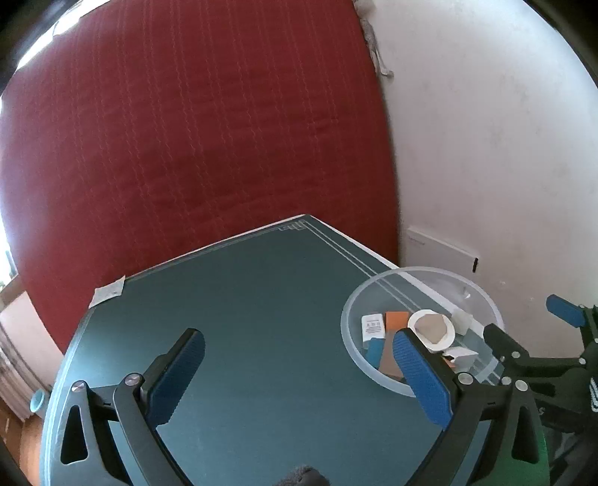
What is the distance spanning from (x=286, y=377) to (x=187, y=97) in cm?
72.5

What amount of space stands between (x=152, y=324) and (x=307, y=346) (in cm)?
28.3

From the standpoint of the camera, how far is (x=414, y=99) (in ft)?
2.043

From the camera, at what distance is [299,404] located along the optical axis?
0.200m

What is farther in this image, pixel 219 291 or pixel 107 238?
pixel 107 238

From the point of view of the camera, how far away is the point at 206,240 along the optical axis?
0.669 meters

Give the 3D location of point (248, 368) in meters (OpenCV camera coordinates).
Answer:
(-0.059, 0.126, 0.249)

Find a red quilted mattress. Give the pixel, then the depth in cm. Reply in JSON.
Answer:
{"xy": [187, 131], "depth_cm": 53.4}

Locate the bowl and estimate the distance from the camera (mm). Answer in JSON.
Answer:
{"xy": [351, 299], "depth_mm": 283}

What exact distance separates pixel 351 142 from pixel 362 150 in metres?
0.060

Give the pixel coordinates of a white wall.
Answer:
(486,131)

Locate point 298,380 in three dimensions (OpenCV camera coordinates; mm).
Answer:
(0, 128, 227)

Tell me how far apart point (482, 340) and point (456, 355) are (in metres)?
0.071

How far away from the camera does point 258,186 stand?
2.228 feet

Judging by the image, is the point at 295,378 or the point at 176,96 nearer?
the point at 295,378

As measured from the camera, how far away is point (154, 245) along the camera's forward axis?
0.602m

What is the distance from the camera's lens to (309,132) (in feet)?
2.225

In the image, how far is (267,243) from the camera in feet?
1.899

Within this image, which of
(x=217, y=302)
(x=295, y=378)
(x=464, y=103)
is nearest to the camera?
(x=295, y=378)

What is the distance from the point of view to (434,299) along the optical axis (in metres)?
0.284
